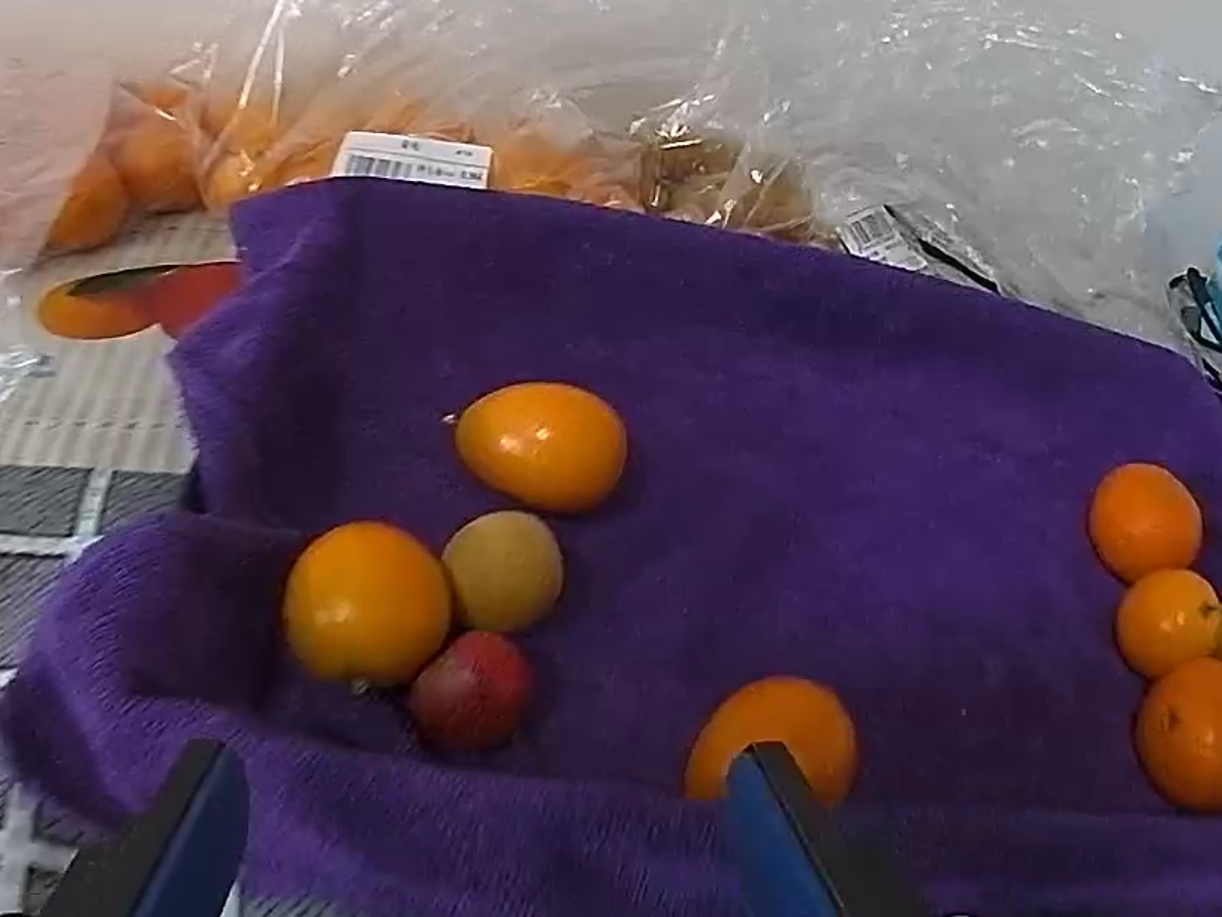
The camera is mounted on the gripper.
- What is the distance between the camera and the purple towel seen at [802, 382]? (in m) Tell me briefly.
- The distance between the lens and the purple towel seen at [802, 382] is 0.285m.
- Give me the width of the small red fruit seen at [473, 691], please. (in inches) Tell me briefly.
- The small red fruit seen at [473, 691] is approximately 1.0in in width.
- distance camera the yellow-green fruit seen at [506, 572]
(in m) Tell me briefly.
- The yellow-green fruit seen at [506, 572] has a depth from the camera of 0.192m.
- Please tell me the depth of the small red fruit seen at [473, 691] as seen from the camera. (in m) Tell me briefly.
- The small red fruit seen at [473, 691] sits 0.175m from the camera.
